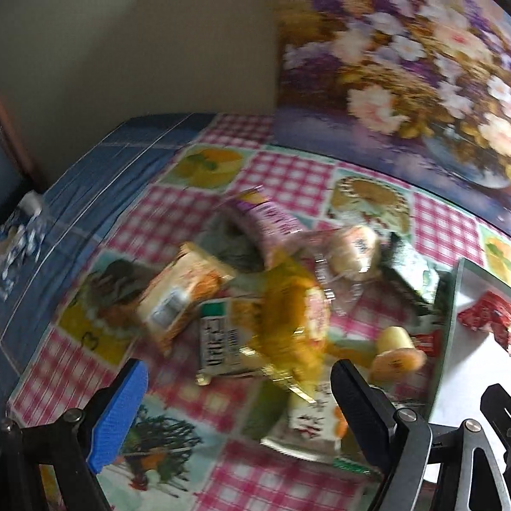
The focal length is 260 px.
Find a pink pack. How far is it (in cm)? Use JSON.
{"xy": [268, 221], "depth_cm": 25.2}
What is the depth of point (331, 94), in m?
0.276
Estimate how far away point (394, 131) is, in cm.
26.8
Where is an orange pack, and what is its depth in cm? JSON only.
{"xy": [179, 297], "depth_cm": 22.8}
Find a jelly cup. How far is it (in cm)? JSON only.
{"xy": [396, 352], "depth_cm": 17.1}
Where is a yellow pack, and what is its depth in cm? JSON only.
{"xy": [294, 323], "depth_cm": 17.6}
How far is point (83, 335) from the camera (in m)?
0.256
